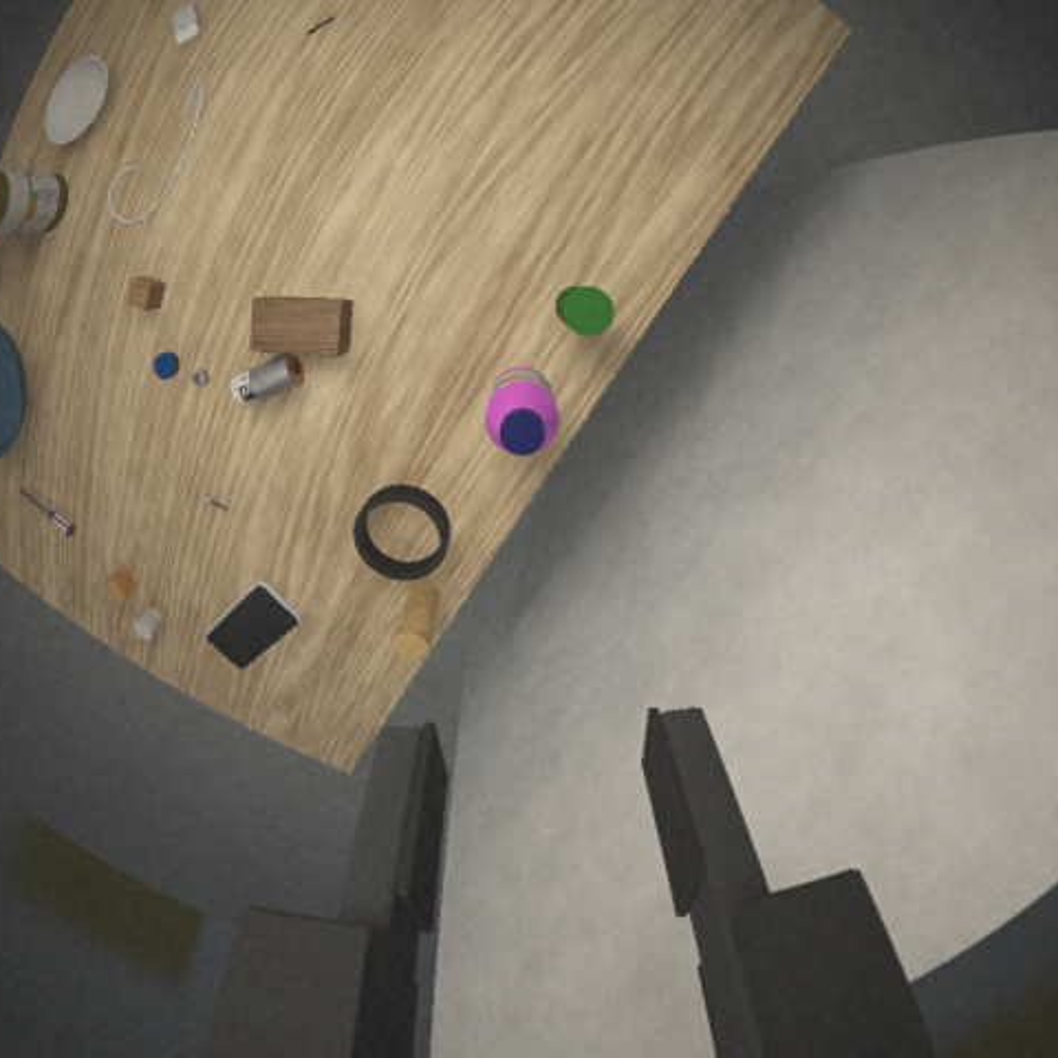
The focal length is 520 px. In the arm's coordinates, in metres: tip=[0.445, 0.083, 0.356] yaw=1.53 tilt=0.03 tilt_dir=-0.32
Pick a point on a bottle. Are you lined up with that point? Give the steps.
Bottle: at (521, 413)
Spot straight below the gripper: (525, 412)
Gap right in the picture ≈ -0.003 m
Gap up in the picture ≈ 0.000 m
Picture right, in the arm's axes = (cos(yaw), sin(yaw)) = (cos(1.53), sin(1.53)) = (0.041, 0.999)
Picture up, in the arm's axes = (-sin(yaw), cos(yaw)) = (-0.999, 0.041)
Move = gap right * picture right + gap up * picture up = -0.003 * (0.041, 0.999) + 0.000 * (-0.999, 0.041) = (0.000, -0.003) m
Target = tip + move = (0.445, 0.083) + (0.000, -0.003) = (0.445, 0.080) m
Length of the move = sqrt(0.000^2 + (-0.003)^2) = 0.003 m
Lined up (within 0.02 m)? 0.003 < 0.02, so yes
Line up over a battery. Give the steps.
Battery: at (267, 380)
Spot straight below the gripper: (525, 412)
Gap right in the picture ≈ -0.218 m
Gap up in the picture ≈ 0.029 m
Picture right, in the arm's axes = (cos(yaw), sin(yaw)) = (cos(1.53), sin(1.53)) = (0.041, 0.999)
Picture up, in the arm's axes = (-sin(yaw), cos(yaw)) = (-0.999, 0.041)
Move = gap right * picture right + gap up * picture up = -0.218 * (0.041, 0.999) + 0.029 * (-0.999, 0.041) = (-0.038, -0.217) m
Target = tip + move = (0.445, 0.083) + (-0.038, -0.217) = (0.407, -0.134) m
Length of the move = sqrt((-0.038)^2 + (-0.217)^2) = 0.220 m
Lined up before the move (within 0.02 m)? 0.220 >= 0.02, so no
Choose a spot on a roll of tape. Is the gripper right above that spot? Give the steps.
Roll of tape: at (391, 563)
Spot straight below the gripper: (525, 412)
Gap right in the picture ≈ -0.141 m
Gap up in the picture ≈ -0.168 m
Picture right, in the arm's axes = (cos(yaw), sin(yaw)) = (cos(1.53), sin(1.53)) = (0.041, 0.999)
Picture up, in the arm's axes = (-sin(yaw), cos(yaw)) = (-0.999, 0.041)
Move = gap right * picture right + gap up * picture up = -0.141 * (0.041, 0.999) + (-0.168) * (-0.999, 0.041) = (0.162, -0.148) m
Target = tip + move = (0.445, 0.083) + (0.162, -0.148) = (0.607, -0.065) m
Length of the move = sqrt(0.162^2 + (-0.148)^2) = 0.219 m
Lined up (within 0.02 m)? 0.219 >= 0.02, so no
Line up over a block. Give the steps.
Block: at (300, 325)
Spot straight below the gripper: (525, 412)
Gap right in the picture ≈ -0.180 m
Gap up in the picture ≈ 0.071 m
Picture right, in the arm's axes = (cos(yaw), sin(yaw)) = (cos(1.53), sin(1.53)) = (0.041, 0.999)
Picture up, in the arm's axes = (-sin(yaw), cos(yaw)) = (-0.999, 0.041)
Move = gap right * picture right + gap up * picture up = -0.180 * (0.041, 0.999) + 0.071 * (-0.999, 0.041) = (-0.078, -0.177) m
Target = tip + move = (0.445, 0.083) + (-0.078, -0.177) = (0.367, -0.094) m
Length of the move = sqrt((-0.078)^2 + (-0.177)^2) = 0.193 m
Lined up before the move (within 0.02 m)? 0.193 >= 0.02, so no
